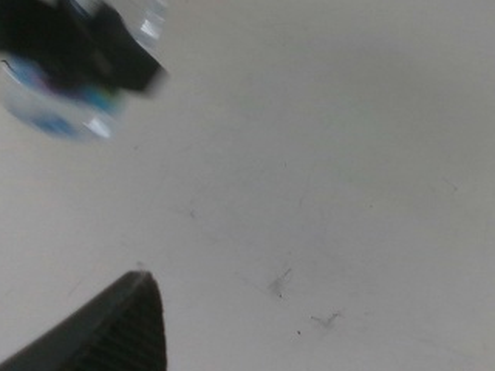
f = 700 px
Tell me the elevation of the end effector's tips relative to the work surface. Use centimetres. I'd estimate 42.1 centimeters.
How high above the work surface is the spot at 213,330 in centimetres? It's 0.0 centimeters up.
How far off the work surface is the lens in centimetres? The camera is at 53.8 centimeters.
